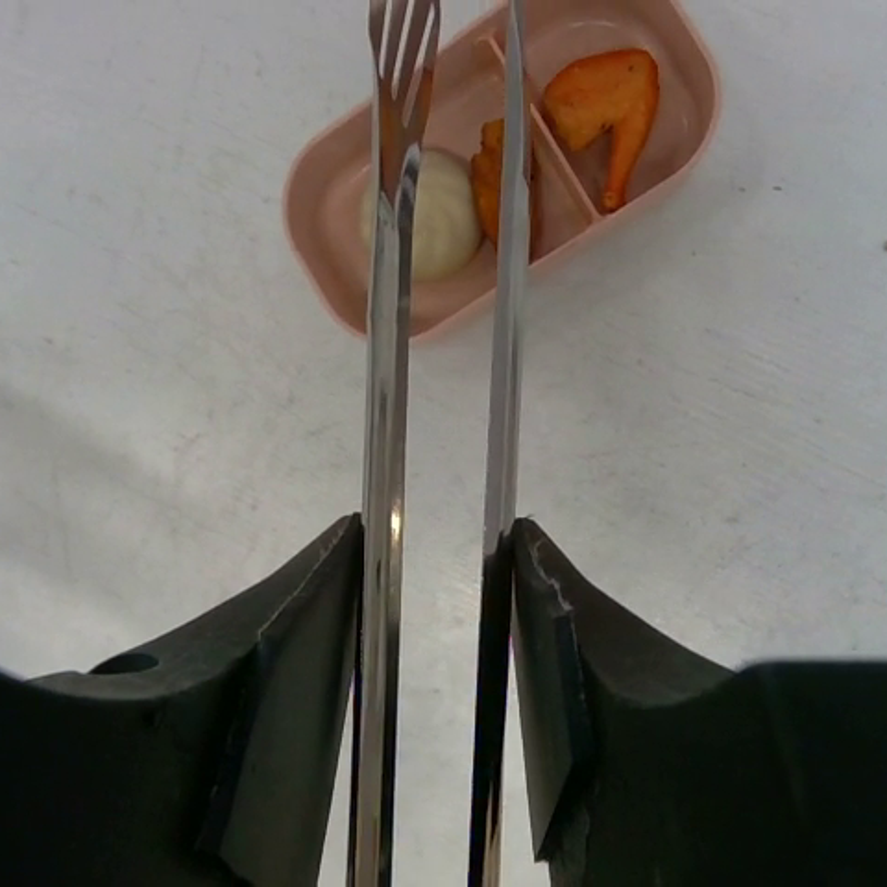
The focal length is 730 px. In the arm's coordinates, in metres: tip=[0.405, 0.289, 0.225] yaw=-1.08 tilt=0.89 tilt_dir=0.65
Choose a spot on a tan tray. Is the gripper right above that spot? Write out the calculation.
Tan tray: at (564, 28)
Going straight down, the gripper lands at: (535, 481)
Gap right in the image ≈ 0.014 m
Gap up in the image ≈ 0.204 m
Image right, in the arm's axes = (cos(yaw), sin(yaw)) = (cos(-1.08), sin(-1.08)) = (0.471, -0.882)
Image up, in the arm's axes = (-sin(yaw), cos(yaw)) = (0.882, 0.471)
Move = gap right × image right + gap up × image up = 0.014 × (0.471, -0.882) + 0.204 × (0.882, 0.471) = (0.187, 0.084) m
Goal = tip + move = (0.405, 0.289) + (0.187, 0.084) = (0.592, 0.373) m
Length of the move = √(0.187² + 0.084²) = 0.205 m
Lined up (within 0.02 m)? 0.205 ≥ 0.02, so no
